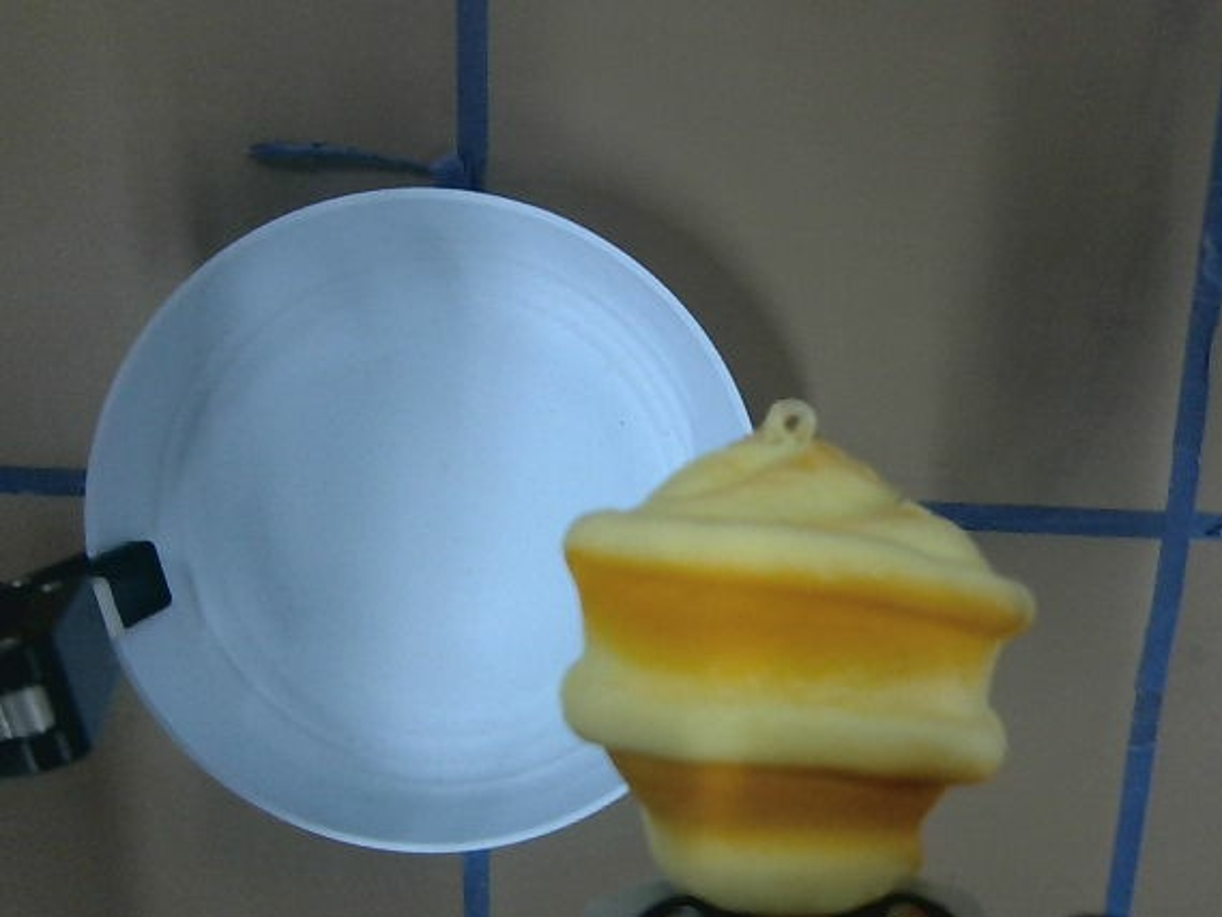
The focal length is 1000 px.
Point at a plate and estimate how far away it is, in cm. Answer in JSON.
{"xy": [366, 421], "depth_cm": 34.5}
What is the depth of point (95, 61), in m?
0.32
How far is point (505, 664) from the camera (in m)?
0.36
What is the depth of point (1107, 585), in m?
0.35
